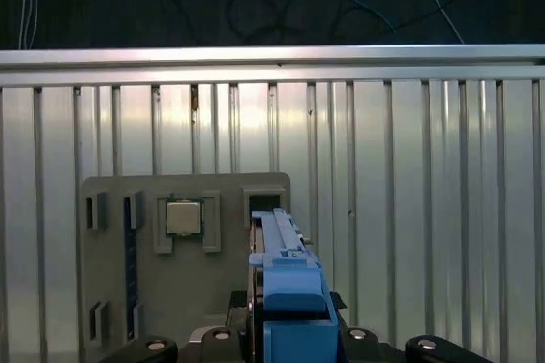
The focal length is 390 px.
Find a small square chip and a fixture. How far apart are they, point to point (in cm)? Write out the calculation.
Small square chip: pixel (183, 216), depth ≈ 37.1 cm
Fixture: pixel (229, 272), depth ≈ 38.4 cm
Offset across the image ≈ 7.3 cm
Depth offset = 38.4 − 37.1 = 1.3 cm
Total distance = √(offset across the image² + depth offset²) = √(7.3² + 1.3²) = 7.4 cm
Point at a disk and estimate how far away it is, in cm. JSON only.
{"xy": [285, 276], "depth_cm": 11.9}
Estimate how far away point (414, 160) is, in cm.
39.9
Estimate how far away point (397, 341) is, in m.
0.396
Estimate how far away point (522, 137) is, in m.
0.401
